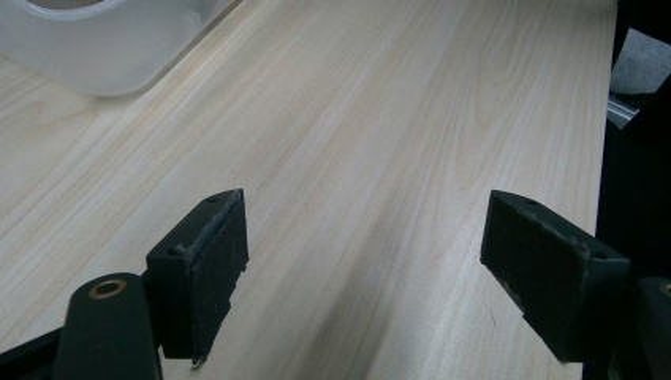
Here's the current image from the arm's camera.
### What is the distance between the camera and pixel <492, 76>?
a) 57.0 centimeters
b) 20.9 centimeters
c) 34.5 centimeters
b)

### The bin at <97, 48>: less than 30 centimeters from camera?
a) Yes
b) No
a)

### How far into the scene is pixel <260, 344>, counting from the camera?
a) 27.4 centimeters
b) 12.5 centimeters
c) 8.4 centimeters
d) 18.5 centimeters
b)

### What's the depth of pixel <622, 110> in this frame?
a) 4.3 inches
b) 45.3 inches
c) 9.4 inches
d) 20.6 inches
b)

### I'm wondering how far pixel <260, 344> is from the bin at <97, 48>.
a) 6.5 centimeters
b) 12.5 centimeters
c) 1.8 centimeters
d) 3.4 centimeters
b)

